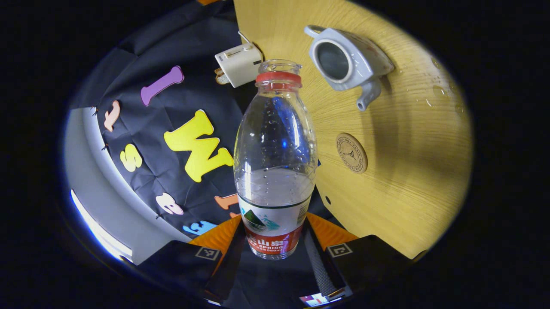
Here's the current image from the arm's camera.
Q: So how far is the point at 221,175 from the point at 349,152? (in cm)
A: 65.1
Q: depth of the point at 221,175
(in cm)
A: 71.4
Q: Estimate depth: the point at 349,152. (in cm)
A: 27.0
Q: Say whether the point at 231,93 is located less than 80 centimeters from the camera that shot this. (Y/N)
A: Y.
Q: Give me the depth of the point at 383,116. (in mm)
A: 131
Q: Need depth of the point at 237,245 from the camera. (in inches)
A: 3.6
